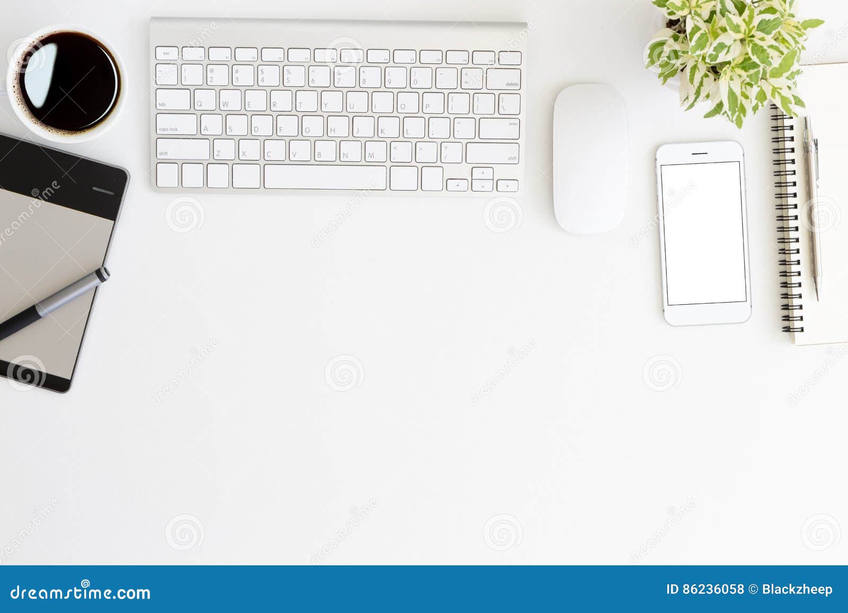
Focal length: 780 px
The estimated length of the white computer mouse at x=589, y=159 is 11.3 centimetres.
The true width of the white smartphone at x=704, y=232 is 6.8 centimetres.
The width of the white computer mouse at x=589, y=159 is 5.5 centimetres.
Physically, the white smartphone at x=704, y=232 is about 14.2 centimetres in length.
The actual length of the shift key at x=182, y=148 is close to 4.0 centimetres.
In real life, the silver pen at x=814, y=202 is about 14.1 centimetres long.
